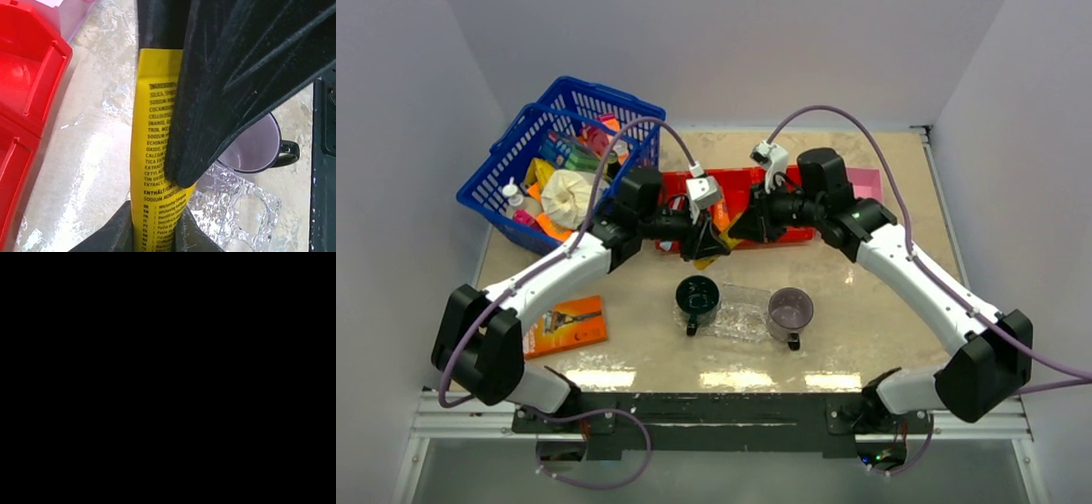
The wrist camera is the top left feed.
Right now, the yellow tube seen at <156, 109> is 2.7 inches from the gripper tips.
